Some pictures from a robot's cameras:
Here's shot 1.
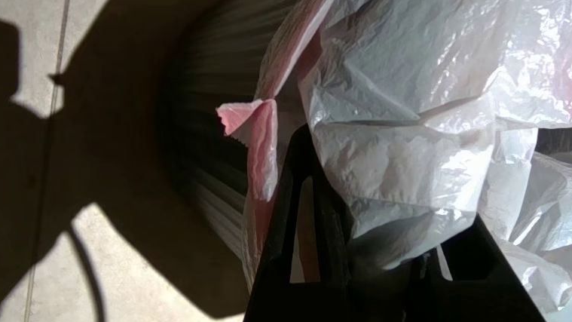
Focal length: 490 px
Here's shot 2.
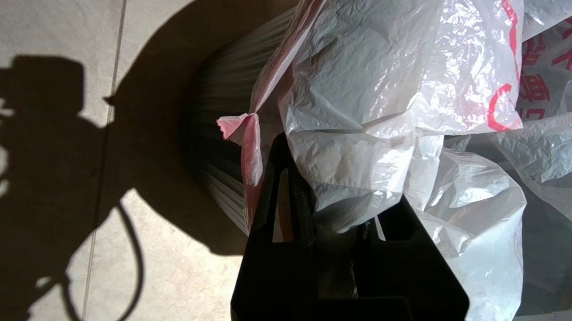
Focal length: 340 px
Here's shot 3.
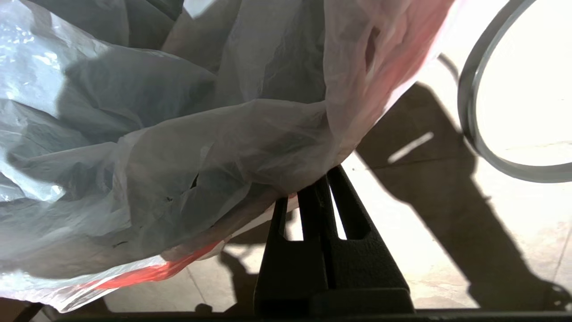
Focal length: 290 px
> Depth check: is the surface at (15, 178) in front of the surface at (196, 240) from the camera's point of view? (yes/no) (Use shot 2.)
Yes.
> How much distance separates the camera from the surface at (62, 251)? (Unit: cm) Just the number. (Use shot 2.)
33.1
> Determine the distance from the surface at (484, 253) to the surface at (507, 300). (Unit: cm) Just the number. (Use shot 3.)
13.1
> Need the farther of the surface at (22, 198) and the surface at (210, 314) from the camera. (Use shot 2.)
surface at (210, 314)
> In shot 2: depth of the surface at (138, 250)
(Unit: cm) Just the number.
36.0
